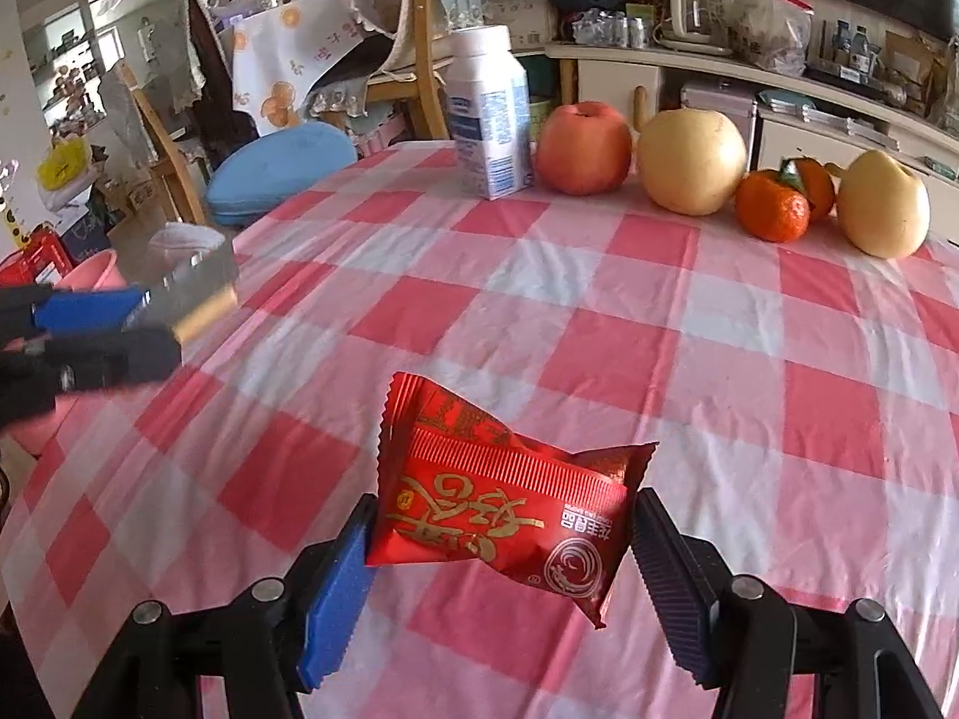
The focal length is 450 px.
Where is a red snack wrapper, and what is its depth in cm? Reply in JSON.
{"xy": [508, 508], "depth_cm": 10.2}
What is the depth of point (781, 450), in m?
0.16
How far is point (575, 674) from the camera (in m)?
0.12
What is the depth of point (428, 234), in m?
0.30
